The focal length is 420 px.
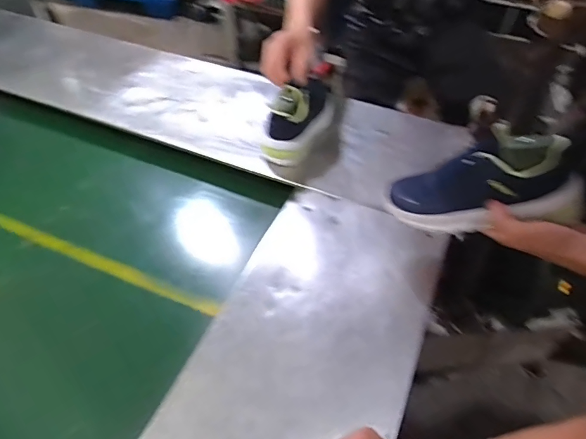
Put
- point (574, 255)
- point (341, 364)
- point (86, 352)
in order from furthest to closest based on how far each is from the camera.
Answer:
point (86, 352) → point (341, 364) → point (574, 255)

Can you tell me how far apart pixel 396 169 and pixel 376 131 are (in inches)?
4.25

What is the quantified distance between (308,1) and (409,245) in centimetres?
50.9

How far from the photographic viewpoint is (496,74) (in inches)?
40.49

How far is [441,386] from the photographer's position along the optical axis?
1.129 metres

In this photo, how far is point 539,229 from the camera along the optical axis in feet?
1.523

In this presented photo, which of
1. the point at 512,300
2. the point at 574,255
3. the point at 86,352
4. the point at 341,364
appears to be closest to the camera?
the point at 574,255

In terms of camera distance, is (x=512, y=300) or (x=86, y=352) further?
(x=512, y=300)

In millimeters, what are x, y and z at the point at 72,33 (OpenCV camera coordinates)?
(-549, -465, 1098)

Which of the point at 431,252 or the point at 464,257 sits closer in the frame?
the point at 431,252

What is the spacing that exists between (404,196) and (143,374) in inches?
21.69

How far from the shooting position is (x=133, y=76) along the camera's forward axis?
96.1 centimetres

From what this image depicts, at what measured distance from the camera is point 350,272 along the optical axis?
0.635 meters

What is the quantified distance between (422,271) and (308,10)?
1.725 feet

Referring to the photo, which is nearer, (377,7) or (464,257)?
(464,257)

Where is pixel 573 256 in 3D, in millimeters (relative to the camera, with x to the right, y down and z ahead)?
(304, 40, 443)

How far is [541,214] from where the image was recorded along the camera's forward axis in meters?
0.479

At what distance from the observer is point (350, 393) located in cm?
52.2

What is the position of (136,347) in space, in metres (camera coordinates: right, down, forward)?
(-0.279, 0.230, 0.781)

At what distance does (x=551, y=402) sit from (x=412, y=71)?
38.89 inches

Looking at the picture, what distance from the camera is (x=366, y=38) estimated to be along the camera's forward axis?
1171 millimetres

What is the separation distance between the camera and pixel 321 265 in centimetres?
64.8

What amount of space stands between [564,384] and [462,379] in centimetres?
27.6
